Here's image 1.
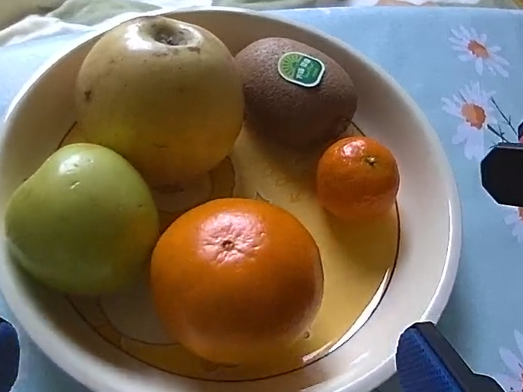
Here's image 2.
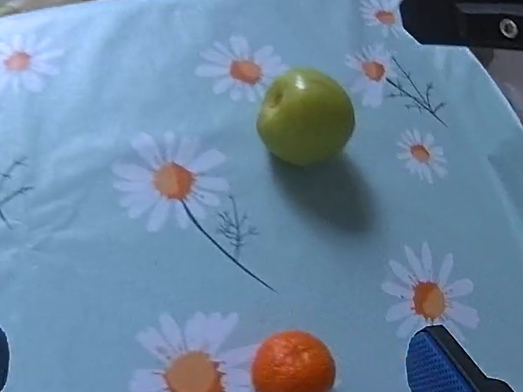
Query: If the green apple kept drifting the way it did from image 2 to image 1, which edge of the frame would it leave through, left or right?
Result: left
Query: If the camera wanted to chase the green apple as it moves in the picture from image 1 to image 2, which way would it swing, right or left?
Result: right
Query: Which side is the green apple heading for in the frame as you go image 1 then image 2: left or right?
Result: right
